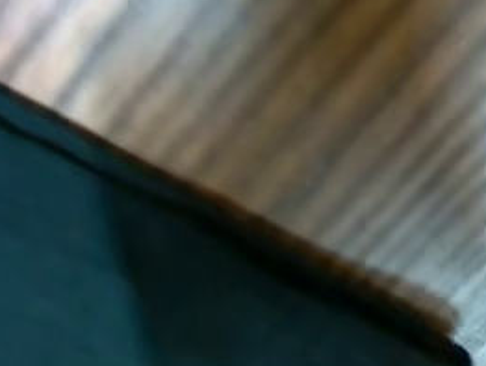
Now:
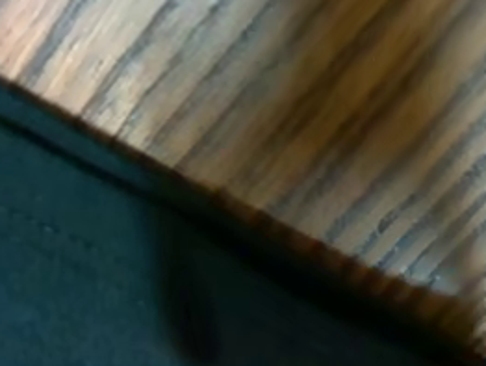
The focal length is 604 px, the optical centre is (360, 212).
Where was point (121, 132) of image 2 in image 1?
[143, 150]
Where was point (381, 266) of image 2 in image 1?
[359, 258]
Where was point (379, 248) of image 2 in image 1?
[358, 241]
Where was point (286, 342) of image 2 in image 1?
[278, 327]
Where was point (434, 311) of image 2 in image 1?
[405, 296]
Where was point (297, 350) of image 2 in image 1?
[288, 333]
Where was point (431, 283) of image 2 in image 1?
[401, 273]
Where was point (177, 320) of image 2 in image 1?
[183, 309]
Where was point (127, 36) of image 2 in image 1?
[147, 68]
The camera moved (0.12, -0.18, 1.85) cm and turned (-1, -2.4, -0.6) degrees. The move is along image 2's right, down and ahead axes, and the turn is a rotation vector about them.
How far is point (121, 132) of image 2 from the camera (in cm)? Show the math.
In image 1: (143, 150)
Lens distortion: small
Without the rotation = (143, 150) rotated by (1, 2.4, 0.6) degrees = (171, 138)
Parallax in x = 171 - 121 = 50 px
Pixels from centre = 171 - 360 = -189 px
Depth = (focal length × move right - pixels from centre × move ahead) / parallax = (604 × 0.12 - (-189) × 1.85) / 50 = (72.48 - (-349.65)) / 50 = 422.13 / 50 = 8.4 cm
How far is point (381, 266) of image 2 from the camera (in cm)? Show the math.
In image 1: (359, 258)
Lens distortion: small
Without the rotation = (359, 258) rotated by (1, 2.4, 0.6) degrees = (384, 248)
Parallax in y = 248 - 266 = -18 px
Pixels from centre = 248 - 212 = 36 px
Depth = (focal length × move down - pixels from centre × move ahead) / parallax = (604 × (-0.18) - 36 × 1.85) / (-18) = (-108.72 - 66.6) / (-18) = -175.32 / (-18) = 9.7 cm
